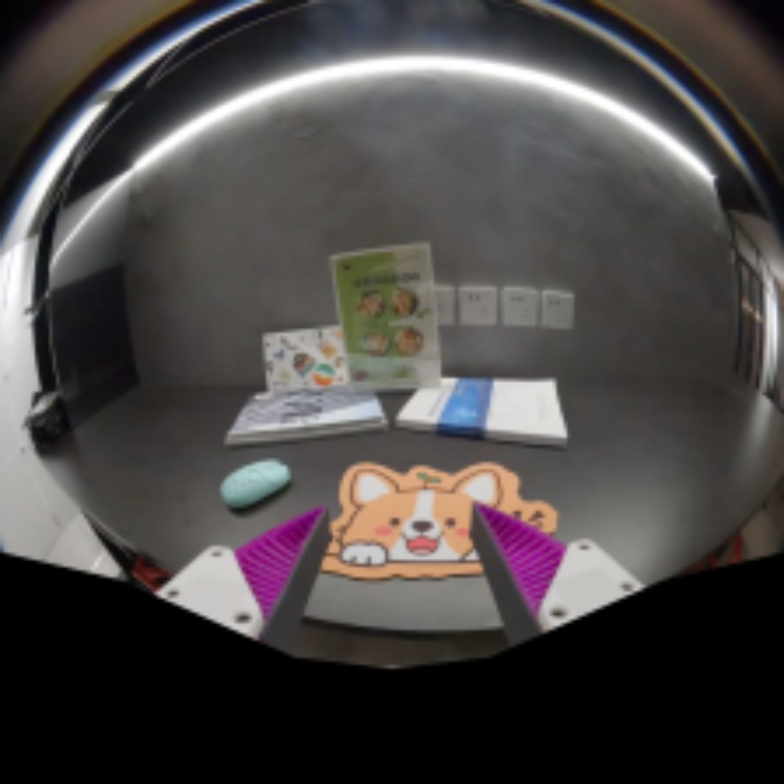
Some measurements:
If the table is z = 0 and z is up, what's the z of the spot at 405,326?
154 mm

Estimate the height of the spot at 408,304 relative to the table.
200 mm

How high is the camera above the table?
262 mm

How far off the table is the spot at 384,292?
228 mm

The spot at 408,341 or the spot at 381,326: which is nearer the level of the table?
the spot at 408,341

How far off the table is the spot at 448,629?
0 mm

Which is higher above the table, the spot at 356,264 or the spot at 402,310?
the spot at 356,264

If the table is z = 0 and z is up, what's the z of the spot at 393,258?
298 mm

